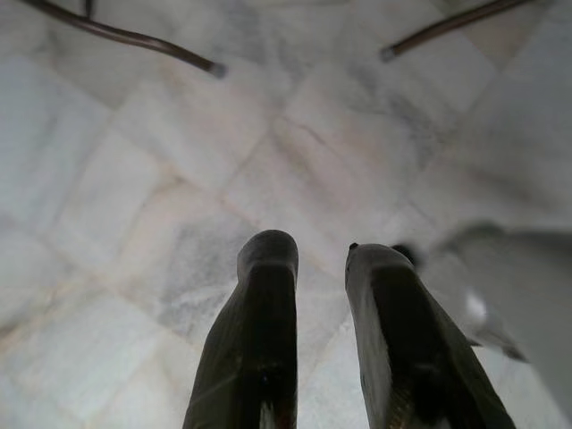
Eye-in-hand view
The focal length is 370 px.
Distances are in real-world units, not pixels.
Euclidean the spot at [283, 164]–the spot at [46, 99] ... 57 cm.
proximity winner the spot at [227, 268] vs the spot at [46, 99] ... The spot at [227, 268].
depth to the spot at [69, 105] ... 81 cm.
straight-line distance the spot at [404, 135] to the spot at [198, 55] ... 40 cm.
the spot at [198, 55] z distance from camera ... 67 cm.
